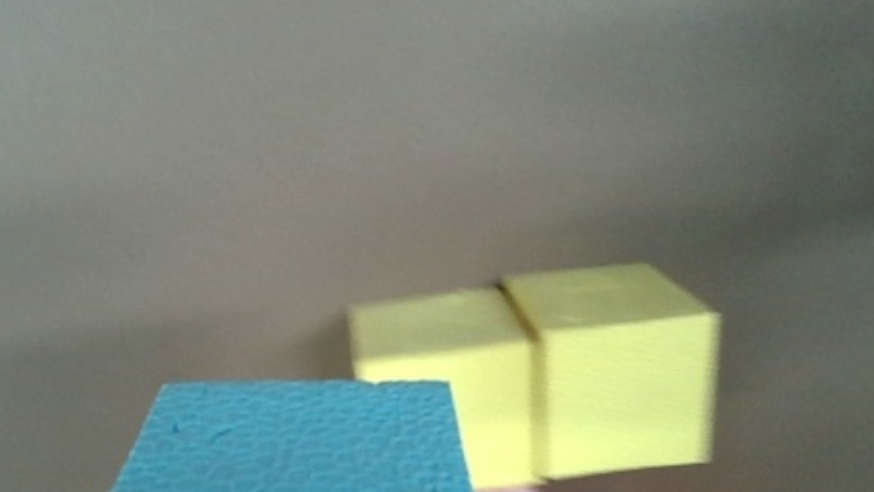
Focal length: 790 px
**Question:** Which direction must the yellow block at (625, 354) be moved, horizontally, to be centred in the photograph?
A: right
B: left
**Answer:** B

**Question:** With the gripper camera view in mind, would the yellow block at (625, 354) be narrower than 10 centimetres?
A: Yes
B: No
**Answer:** A

